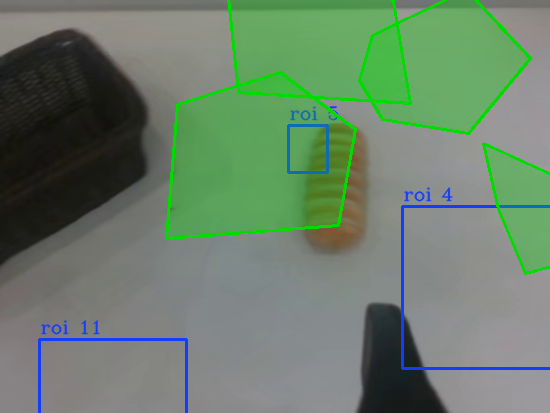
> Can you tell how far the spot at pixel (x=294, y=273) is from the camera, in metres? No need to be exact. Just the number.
0.52
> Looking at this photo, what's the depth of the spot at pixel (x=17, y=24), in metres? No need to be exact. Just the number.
0.76
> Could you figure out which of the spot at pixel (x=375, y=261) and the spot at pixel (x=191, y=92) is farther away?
spot at pixel (x=191, y=92)
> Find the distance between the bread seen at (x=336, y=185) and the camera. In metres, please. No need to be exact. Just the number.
0.52
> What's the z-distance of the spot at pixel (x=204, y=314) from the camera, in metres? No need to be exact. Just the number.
0.51
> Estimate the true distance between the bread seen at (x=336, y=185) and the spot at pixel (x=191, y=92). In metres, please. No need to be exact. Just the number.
0.25
